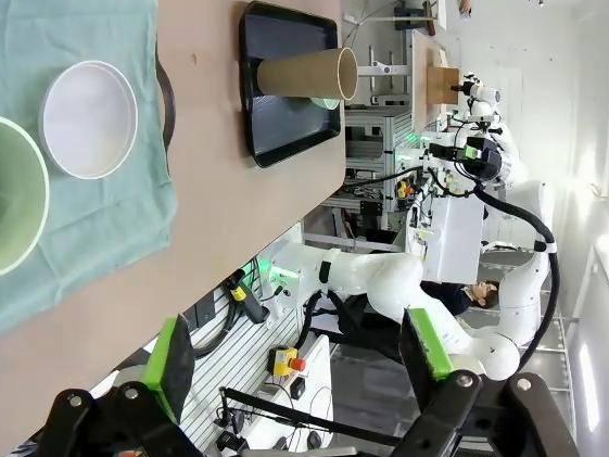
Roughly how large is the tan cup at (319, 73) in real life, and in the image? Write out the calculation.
True span: about 17.1 cm
Edges: (257, 73), (356, 73)
Apparent span = 356 - 257 = 99 px
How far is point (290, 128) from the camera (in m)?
0.791
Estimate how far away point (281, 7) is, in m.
0.658
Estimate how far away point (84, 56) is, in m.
0.344
